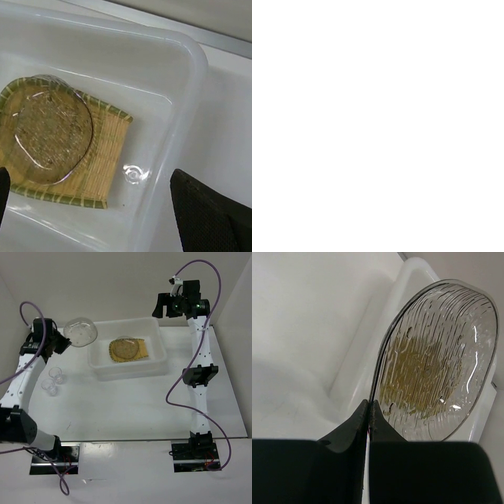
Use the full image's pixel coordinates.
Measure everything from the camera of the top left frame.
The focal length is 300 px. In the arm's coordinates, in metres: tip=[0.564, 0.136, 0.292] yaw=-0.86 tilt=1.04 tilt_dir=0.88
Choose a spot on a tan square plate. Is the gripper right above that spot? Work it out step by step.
Tan square plate: pixel (110, 149)
Going straight down, the gripper lands at: (152, 178)
Gap right in the picture ≈ -0.053 m
Gap up in the picture ≈ 0.039 m
Picture right, in the arm's axes = (cos(yaw), sin(yaw)) = (cos(-0.86), sin(-0.86)) = (0.652, -0.758)
Picture up, in the arm's axes = (-sin(yaw), cos(yaw)) = (0.758, 0.652)
Move = gap right × picture right + gap up × picture up = -0.053 × (0.652, -0.758) + 0.039 × (0.758, 0.652) = (-0.005, 0.066) m
Goal = tip + move = (0.564, 0.136) + (-0.005, 0.066) = (0.559, 0.202) m
Distance to move = √((-0.005)² + 0.066²) = 0.066 m
Lined up (within 0.02 m)? 0.066 ≥ 0.02, so no
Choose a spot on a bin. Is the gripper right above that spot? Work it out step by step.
Bin: pixel (185, 44)
Going straight down, the gripper lands at: (152, 178)
Gap right in the picture ≈ 0.050 m
Gap up in the picture ≈ 0.130 m
Picture right, in the arm's axes = (cos(yaw), sin(yaw)) = (cos(-0.86), sin(-0.86)) = (0.652, -0.758)
Picture up, in the arm's axes = (-sin(yaw), cos(yaw)) = (0.758, 0.652)
Move = gap right × picture right + gap up × picture up = 0.050 × (0.652, -0.758) + 0.130 × (0.758, 0.652) = (0.131, 0.047) m
Goal = tip + move = (0.564, 0.136) + (0.131, 0.047) = (0.695, 0.183) m
Distance to move = √(0.131² + 0.047²) = 0.139 m
Lined up (within 0.02 m)? 0.139 ≥ 0.02, so no
